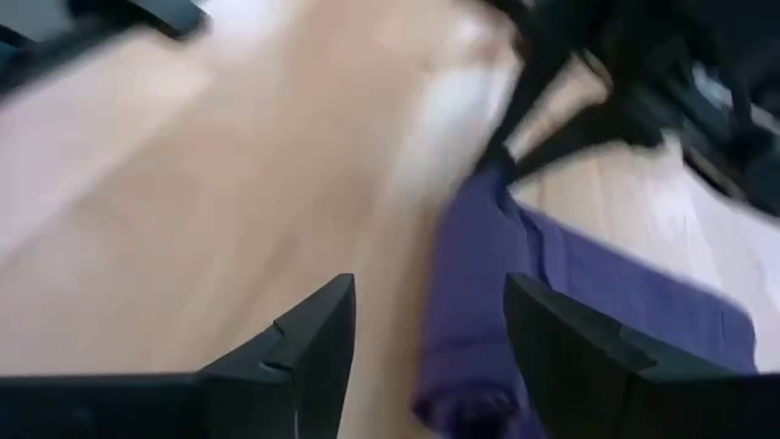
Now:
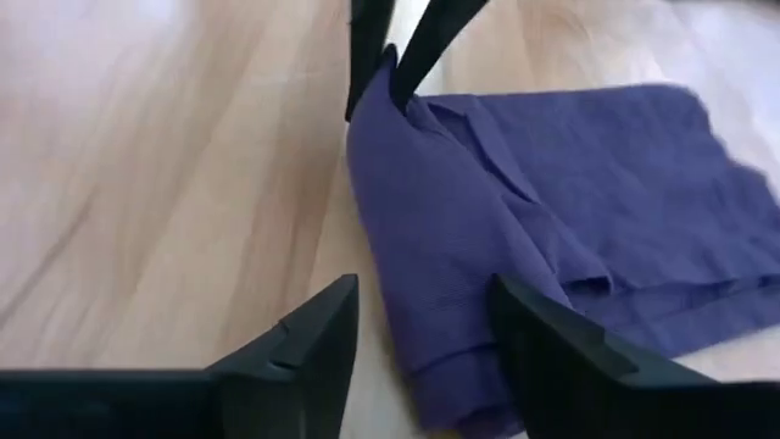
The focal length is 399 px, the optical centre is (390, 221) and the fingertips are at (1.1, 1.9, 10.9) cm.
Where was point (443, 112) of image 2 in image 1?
[527, 221]
